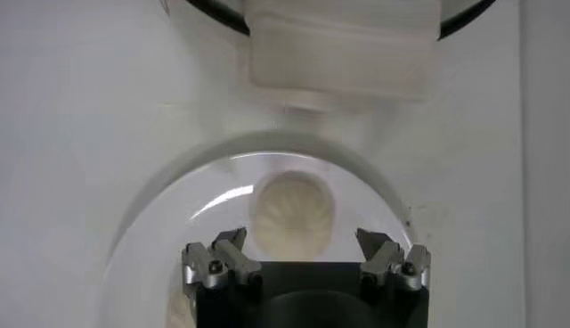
point (59, 106) camera range	27.2 cm
distance from camera to point (534, 102)	33.9 cm
distance camera to point (222, 32)	29.3 cm
point (226, 309) distance from lens	13.4 cm
point (228, 62) distance from point (457, 122)	25.7 cm
